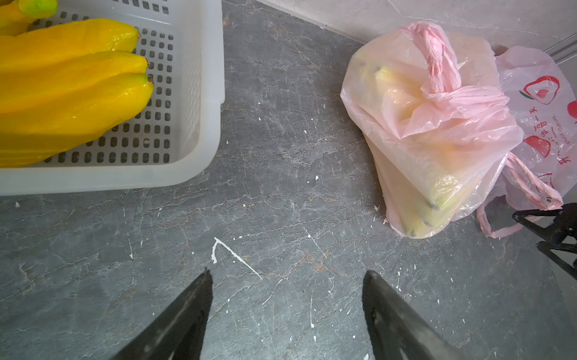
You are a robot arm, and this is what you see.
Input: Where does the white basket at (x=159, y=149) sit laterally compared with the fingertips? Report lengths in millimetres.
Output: Left: 142 millimetres.
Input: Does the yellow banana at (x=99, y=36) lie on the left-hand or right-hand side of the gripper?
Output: Left.
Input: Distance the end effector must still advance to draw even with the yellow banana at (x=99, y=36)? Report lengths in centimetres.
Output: 14.7 centimetres.
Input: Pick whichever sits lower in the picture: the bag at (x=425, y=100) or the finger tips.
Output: The finger tips.
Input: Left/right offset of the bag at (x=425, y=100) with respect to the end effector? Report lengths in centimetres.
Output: Right: 15.9 centimetres.
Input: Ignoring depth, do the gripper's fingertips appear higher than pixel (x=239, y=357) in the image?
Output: Yes.
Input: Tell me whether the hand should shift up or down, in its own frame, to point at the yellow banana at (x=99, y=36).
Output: Up.
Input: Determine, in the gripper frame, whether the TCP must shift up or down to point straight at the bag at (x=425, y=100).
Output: Up.
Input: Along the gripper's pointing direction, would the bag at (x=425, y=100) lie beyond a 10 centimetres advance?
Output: Yes.
